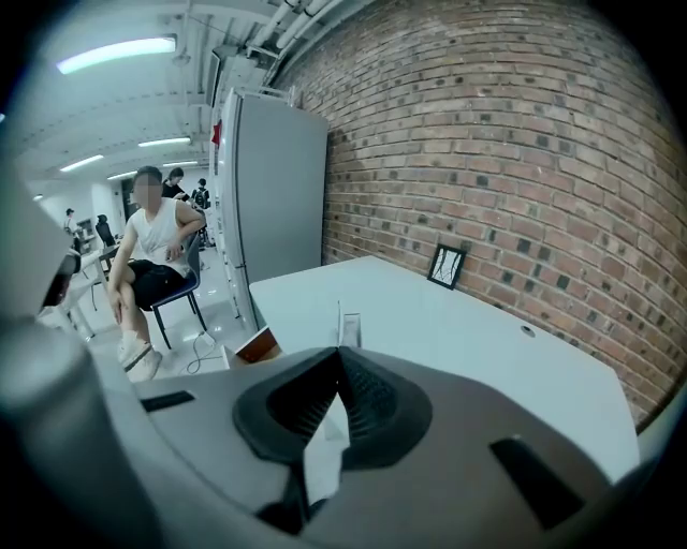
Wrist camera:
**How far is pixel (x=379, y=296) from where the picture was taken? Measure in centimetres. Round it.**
50

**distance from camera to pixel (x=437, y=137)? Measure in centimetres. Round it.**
47

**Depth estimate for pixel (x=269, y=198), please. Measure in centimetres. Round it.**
74

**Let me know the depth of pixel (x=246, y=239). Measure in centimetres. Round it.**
74

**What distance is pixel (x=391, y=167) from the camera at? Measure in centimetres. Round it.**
66

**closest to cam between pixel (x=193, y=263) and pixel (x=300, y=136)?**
pixel (x=300, y=136)

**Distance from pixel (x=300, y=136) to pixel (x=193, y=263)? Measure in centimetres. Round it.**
110

